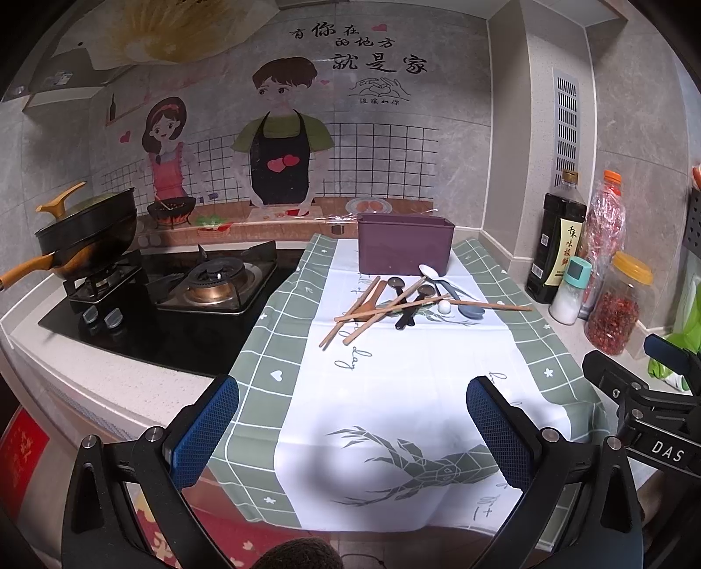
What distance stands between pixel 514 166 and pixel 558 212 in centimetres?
16.6

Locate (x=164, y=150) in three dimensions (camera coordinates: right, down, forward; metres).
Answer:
(-0.570, -0.443, 0.584)

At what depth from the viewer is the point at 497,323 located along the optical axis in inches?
15.05

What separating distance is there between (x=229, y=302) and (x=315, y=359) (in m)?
0.203

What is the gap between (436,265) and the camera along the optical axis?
517 millimetres

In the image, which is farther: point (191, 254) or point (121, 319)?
point (191, 254)

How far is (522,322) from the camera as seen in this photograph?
379 mm

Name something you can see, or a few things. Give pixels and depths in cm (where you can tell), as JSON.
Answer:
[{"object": "green-and-white cloth", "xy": [394, 385], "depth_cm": 28.9}, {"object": "grey-blue spoon", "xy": [471, 311], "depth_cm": 40.6}, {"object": "purple rectangular bin", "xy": [405, 247], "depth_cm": 50.1}, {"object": "white spoon", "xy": [431, 272], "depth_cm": 50.0}, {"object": "dark wok", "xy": [87, 232]}]

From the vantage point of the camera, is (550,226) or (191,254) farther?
(191,254)

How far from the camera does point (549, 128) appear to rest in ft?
1.152

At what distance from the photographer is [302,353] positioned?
0.330 meters

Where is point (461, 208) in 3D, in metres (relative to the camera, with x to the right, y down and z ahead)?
(0.289, -0.232, 0.646)

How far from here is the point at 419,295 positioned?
0.450m

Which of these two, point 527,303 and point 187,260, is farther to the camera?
point 187,260

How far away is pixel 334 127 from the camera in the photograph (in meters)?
0.565

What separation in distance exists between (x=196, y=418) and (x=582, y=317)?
0.595m

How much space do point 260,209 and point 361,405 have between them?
23.73 inches

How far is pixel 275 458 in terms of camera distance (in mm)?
201
